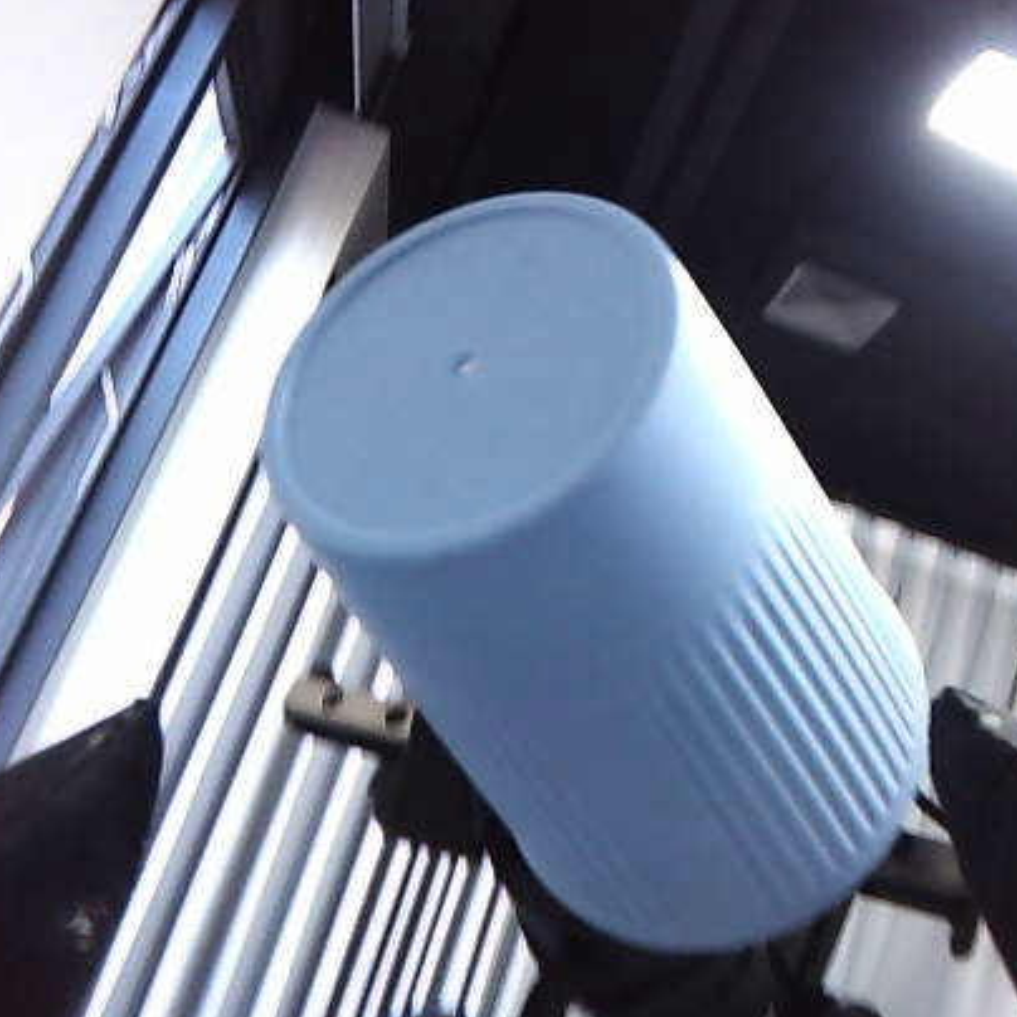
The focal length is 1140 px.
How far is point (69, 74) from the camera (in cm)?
126.8
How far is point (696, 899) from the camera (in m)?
0.202
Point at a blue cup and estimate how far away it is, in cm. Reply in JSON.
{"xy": [532, 459], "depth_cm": 16.4}
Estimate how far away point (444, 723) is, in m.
0.192
